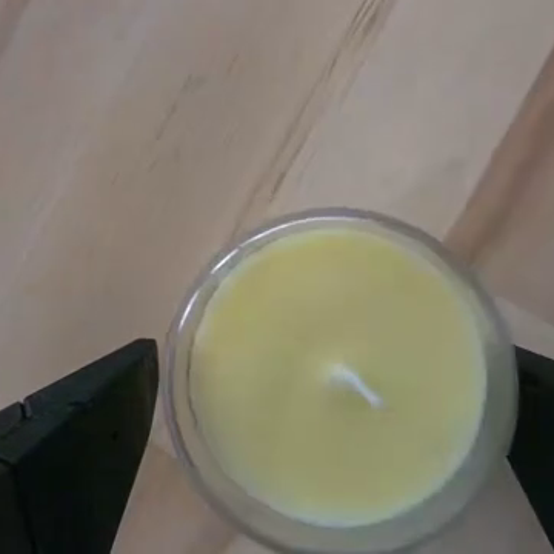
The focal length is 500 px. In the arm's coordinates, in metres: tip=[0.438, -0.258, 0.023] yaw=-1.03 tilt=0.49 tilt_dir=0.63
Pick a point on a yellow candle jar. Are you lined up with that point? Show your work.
Yellow candle jar: pixel (339, 391)
Going straight down, the gripper lands at: (318, 367)
Offset right in the image ≈ 0.002 m
Offset up in the image ≈ -0.002 m
Image right, in the arm's axes = (cos(yaw), sin(yaw)) = (cos(-1.03), sin(-1.03)) = (0.515, -0.857)
Image up, in the arm's axes = (-sin(yaw), cos(yaw)) = (0.857, 0.515)
Move = offset right · image right + offset up · image up = 0.002 · (0.515, -0.857) + (-0.002) · (0.857, 0.515) = (-0.001, -0.003) m
Target = tip + move = (0.438, -0.258) + (-0.001, -0.003) = (0.437, -0.261) m
Distance to move = √((-0.001)² + (-0.003)²) = 0.003 m
Lined up (within 0.02 m)? 0.003 < 0.02, so yes
